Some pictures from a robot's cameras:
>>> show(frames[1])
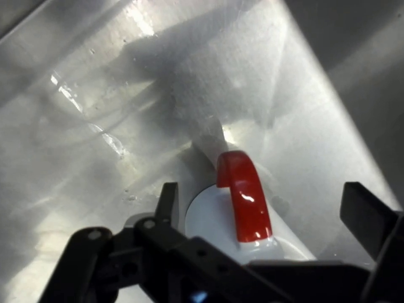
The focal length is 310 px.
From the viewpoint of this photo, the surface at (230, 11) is 208mm away.
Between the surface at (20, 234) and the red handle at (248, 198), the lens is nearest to the red handle at (248, 198).
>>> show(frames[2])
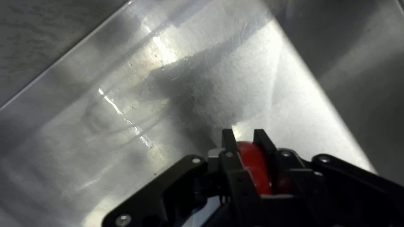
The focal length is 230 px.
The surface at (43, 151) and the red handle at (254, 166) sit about 191mm from each other.
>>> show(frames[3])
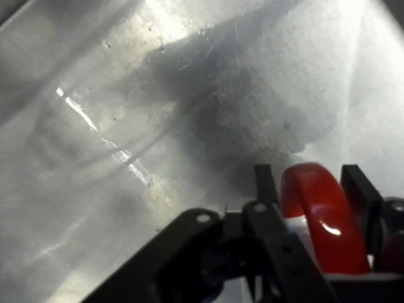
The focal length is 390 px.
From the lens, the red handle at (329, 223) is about 138mm away.
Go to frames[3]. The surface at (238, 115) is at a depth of 209mm.
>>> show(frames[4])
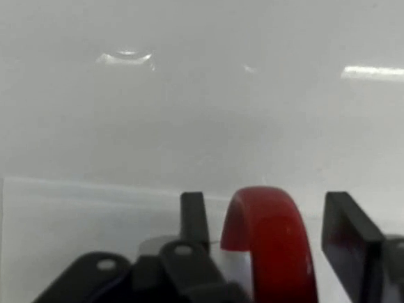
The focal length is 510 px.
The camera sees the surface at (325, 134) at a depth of 221mm.
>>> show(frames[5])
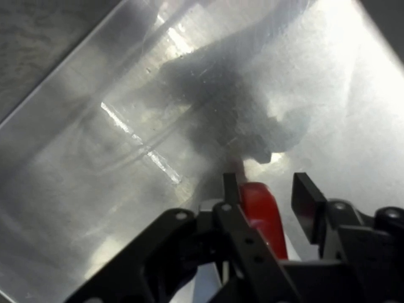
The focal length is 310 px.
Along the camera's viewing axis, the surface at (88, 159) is 214mm out.
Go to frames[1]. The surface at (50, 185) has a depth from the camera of 234mm.
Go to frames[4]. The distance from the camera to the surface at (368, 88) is 217mm.
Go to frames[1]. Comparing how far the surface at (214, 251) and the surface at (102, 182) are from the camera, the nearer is the surface at (214, 251).
